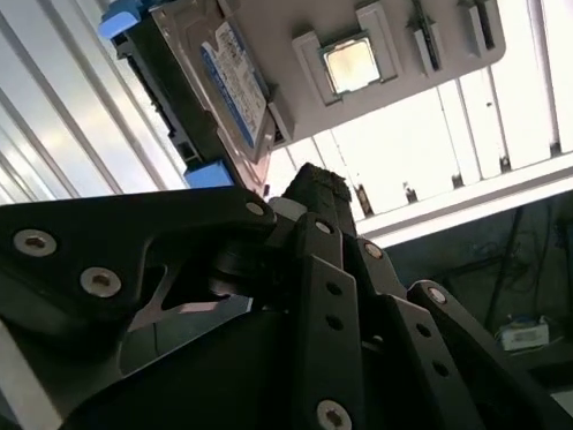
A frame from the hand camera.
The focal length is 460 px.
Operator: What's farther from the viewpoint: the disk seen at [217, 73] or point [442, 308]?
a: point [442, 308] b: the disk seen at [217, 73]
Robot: b
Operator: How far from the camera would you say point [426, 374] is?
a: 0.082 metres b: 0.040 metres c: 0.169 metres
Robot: a
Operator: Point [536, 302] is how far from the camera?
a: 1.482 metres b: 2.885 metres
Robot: a
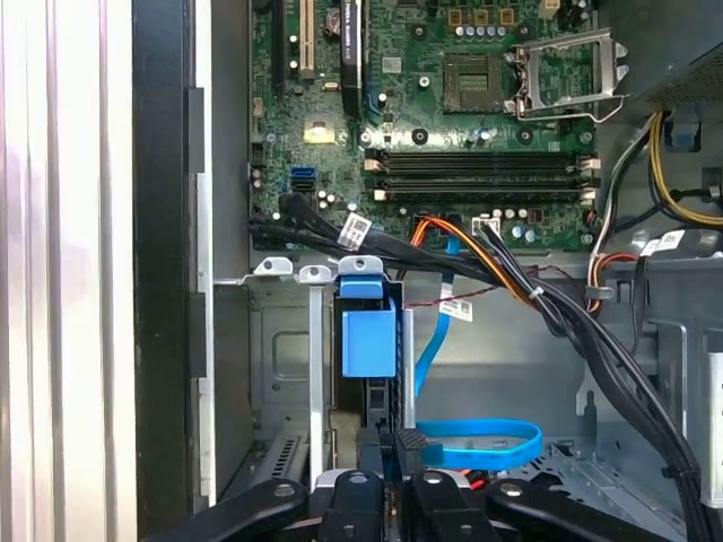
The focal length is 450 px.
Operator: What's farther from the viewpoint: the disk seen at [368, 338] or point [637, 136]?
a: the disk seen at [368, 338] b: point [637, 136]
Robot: b
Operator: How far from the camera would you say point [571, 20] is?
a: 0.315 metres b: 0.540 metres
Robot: a
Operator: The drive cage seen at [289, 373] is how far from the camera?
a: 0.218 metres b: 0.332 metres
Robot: b
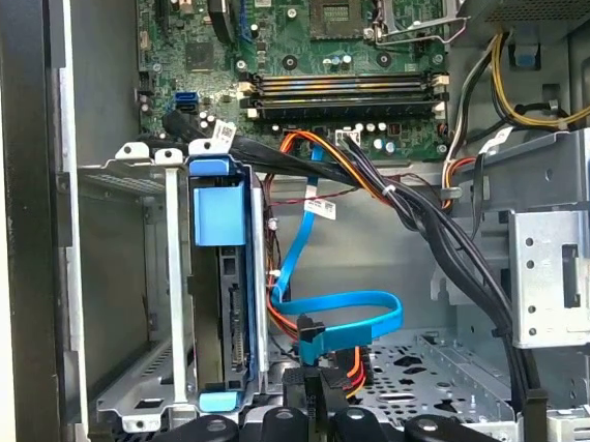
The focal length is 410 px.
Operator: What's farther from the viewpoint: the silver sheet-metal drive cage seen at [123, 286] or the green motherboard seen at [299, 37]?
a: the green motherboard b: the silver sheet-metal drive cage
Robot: a
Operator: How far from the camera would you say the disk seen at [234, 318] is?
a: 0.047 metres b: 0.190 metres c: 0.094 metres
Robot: b
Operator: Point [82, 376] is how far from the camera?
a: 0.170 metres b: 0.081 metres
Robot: a
